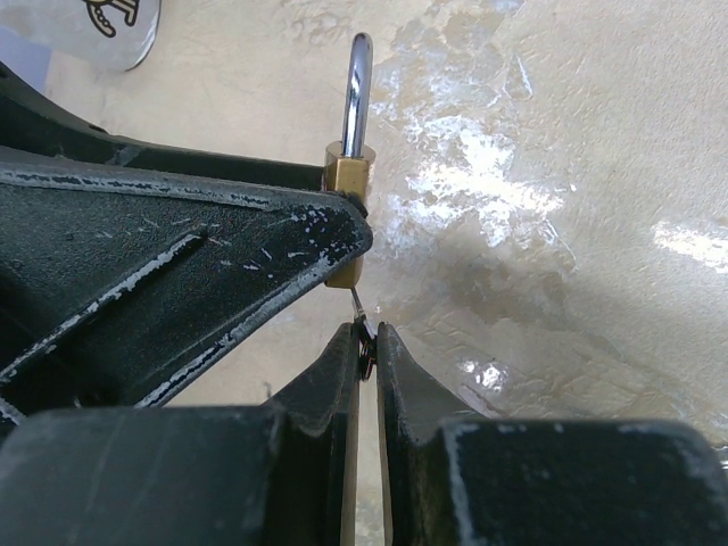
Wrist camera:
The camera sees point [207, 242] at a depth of 95 mm.
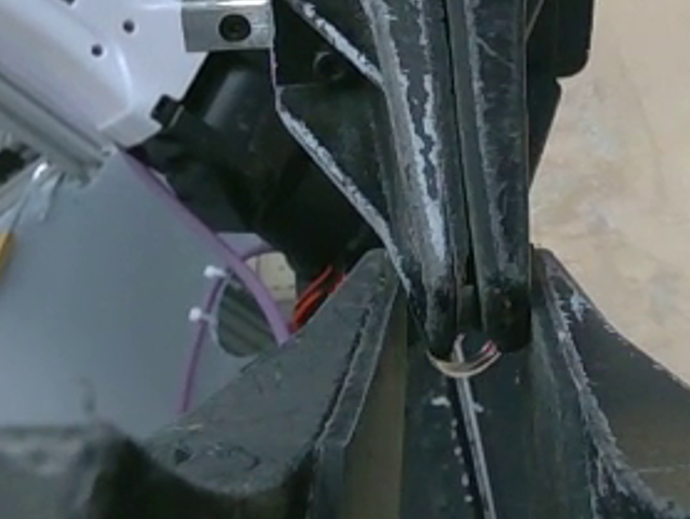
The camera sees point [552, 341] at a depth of 110 mm.
